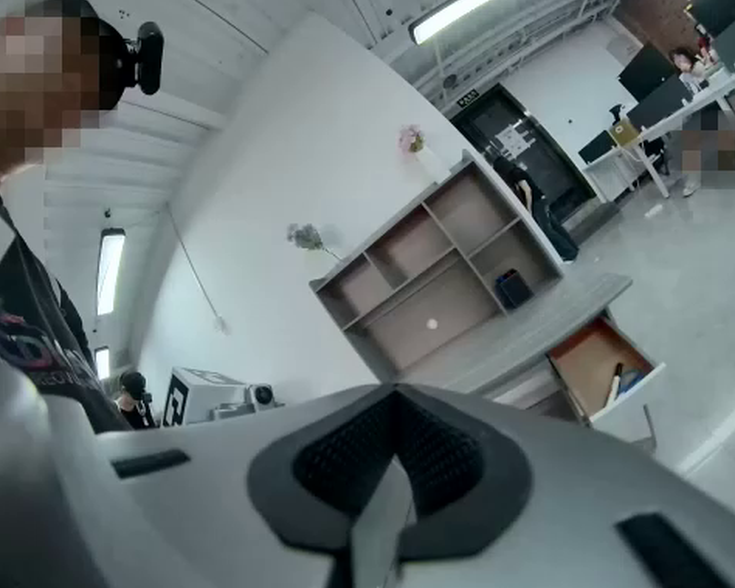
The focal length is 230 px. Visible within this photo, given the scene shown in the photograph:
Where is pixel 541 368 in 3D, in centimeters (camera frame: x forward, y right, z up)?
(49.8, 43.8, -20.2)

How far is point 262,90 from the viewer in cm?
107.7

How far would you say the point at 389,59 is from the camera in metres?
1.354

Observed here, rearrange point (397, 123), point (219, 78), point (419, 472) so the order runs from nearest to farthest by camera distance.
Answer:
point (419, 472), point (397, 123), point (219, 78)

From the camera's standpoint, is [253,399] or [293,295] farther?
[293,295]

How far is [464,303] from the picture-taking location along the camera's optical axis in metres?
0.908

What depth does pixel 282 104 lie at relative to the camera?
1042 mm

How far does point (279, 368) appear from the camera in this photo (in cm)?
142.6

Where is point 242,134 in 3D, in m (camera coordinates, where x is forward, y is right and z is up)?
(1.190, -0.802, 0.961)

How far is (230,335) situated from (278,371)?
0.465 metres

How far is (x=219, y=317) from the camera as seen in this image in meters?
1.575

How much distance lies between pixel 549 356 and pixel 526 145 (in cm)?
339.9

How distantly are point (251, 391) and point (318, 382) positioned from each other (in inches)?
47.66

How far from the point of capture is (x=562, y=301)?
537 mm

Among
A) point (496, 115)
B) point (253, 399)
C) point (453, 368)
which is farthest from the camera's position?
point (496, 115)

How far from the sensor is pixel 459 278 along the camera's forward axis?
35.12 inches

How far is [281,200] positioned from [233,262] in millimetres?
549

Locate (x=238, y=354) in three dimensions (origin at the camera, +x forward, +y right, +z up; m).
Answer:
(1.575, -0.917, -0.437)

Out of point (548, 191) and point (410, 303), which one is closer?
point (410, 303)

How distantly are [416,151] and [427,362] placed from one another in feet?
2.785

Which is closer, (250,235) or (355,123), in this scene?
(355,123)

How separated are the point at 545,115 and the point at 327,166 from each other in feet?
10.935

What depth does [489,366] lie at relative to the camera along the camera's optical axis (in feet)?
1.889
